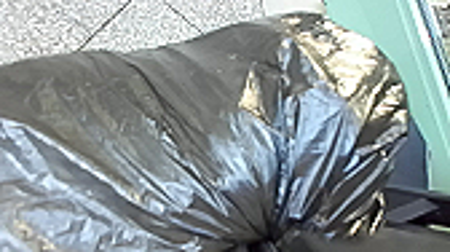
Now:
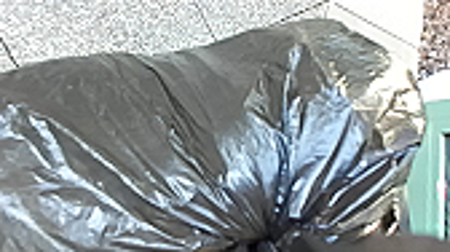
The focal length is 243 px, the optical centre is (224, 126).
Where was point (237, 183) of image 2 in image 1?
moved
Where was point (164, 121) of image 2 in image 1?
moved
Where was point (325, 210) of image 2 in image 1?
moved
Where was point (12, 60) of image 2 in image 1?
out of view
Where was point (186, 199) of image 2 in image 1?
moved
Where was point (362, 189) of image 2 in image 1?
moved
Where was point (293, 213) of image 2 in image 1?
moved
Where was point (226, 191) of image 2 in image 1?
moved
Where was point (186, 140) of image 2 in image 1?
moved
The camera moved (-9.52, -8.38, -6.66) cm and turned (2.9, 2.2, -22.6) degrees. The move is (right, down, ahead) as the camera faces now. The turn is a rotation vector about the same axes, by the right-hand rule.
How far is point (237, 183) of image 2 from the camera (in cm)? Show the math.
Match in image 1: it moved, so can't triangulate
Depth by eye ≈ 11.7 cm
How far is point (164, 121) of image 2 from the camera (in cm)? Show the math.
Match in image 1: it moved, so can't triangulate
Depth by eye ≈ 13.2 cm
